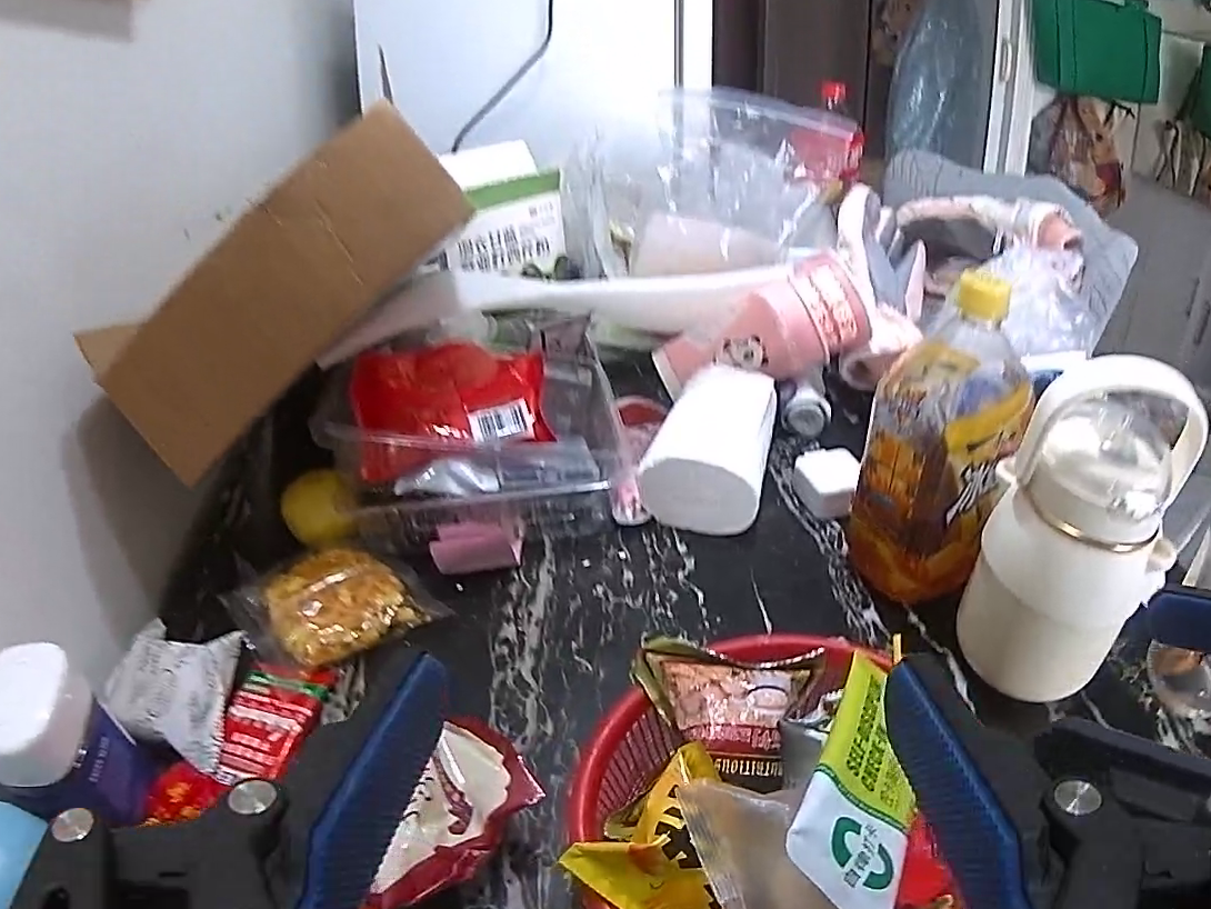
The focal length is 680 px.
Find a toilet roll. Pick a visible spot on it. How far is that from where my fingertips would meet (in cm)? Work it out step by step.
Where the fingertips would meet: at (656, 655), depth ~ 13.1 cm
Toilet roll: at (701, 472), depth ~ 43.5 cm
Ahead = object depth - fingertip depth = 43.5 - 13.1 = 30.4 cm
Right of the fingertips ~ 2.8 cm
Down from the fingertips ~ -3.7 cm
Distance = sqrt(ahead**2 + right**2 + down**2) = sqrt(30.4**2 + 2.8**2 + (-3.7)**2) = 30.8 cm
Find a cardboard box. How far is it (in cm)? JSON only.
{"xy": [368, 207], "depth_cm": 32.0}
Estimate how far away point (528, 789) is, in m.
0.261
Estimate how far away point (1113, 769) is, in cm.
10.7
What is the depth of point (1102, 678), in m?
0.346
